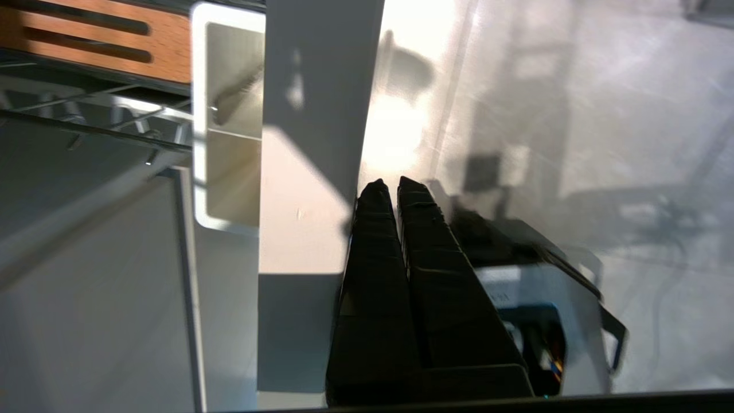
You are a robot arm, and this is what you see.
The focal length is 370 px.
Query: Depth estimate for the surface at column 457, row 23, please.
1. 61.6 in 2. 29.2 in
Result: 2
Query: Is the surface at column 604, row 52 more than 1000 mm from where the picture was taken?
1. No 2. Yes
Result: 1
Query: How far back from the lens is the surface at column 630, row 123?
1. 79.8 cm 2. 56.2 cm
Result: 1
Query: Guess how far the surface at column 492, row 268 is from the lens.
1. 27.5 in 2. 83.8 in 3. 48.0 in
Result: 1
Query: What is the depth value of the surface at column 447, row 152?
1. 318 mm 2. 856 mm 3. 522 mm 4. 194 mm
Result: 2
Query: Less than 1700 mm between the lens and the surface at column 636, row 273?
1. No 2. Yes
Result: 2
